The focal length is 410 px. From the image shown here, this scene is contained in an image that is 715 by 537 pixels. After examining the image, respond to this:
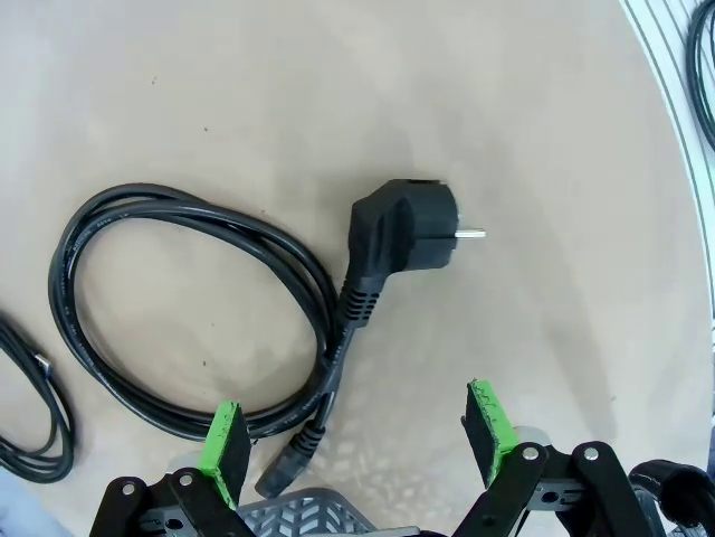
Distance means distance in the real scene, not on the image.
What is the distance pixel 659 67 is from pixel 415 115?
0.145m

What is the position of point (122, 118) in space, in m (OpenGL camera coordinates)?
(-0.114, 0.075, -0.163)

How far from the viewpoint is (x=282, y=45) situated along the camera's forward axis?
0.155 metres

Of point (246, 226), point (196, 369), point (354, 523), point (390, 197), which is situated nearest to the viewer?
point (390, 197)

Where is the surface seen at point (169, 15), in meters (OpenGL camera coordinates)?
(-0.088, 0.121, -0.147)

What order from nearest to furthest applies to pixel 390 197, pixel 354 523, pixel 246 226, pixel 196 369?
pixel 390 197, pixel 246 226, pixel 196 369, pixel 354 523

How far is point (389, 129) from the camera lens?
16.8cm

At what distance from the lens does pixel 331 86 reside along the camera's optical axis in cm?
16.2

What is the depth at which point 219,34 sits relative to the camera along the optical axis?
152 mm

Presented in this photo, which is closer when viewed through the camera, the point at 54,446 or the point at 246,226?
the point at 246,226

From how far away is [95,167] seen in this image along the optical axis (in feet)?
0.557

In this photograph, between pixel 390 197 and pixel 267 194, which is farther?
pixel 267 194

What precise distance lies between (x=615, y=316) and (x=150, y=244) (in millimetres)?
255

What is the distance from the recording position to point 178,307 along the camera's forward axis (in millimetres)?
194

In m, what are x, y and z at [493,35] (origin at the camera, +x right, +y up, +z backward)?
(0.061, 0.108, -0.154)

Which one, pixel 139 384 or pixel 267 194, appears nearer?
pixel 267 194

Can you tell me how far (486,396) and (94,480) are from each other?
1.001 ft

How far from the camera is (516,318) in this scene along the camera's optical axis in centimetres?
19.8

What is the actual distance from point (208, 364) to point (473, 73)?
196 mm

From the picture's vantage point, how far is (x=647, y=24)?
5.71 inches

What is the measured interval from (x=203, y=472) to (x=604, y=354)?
0.221 metres

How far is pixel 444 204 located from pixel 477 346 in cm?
8.9

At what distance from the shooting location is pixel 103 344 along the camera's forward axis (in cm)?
20.1
